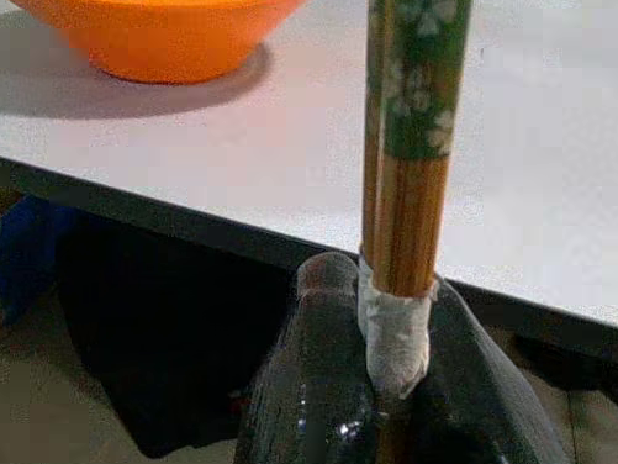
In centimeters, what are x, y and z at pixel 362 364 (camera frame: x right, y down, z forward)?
(0.7, 1.7, 6.3)

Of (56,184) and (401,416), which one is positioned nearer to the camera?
(401,416)

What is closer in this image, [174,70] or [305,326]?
[305,326]

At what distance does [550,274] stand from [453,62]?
17.4 centimetres

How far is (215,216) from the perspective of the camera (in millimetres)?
215

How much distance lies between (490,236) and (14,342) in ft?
3.731

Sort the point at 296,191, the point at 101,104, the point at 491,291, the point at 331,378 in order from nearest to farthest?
the point at 331,378, the point at 491,291, the point at 296,191, the point at 101,104

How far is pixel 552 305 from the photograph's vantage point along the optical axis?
18.7cm

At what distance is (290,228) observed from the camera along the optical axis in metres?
0.209

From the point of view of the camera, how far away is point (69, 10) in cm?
24.9

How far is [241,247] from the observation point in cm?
22.1

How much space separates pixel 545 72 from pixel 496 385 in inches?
15.18

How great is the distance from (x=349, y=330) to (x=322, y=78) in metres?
0.288

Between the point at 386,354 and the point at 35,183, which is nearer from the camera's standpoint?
the point at 386,354

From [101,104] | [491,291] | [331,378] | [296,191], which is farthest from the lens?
[101,104]

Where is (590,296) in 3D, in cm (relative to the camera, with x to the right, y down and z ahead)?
(11.0, 2.5, 19.2)

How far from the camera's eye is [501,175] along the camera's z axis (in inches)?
10.15

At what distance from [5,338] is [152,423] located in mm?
442

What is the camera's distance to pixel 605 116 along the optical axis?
12.79 inches

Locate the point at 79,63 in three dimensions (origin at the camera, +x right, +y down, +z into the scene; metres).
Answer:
(-0.145, -0.107, 0.323)

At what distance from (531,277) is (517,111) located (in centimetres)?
16.2

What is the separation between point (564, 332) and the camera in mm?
191

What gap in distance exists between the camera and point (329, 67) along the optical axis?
13.62 inches
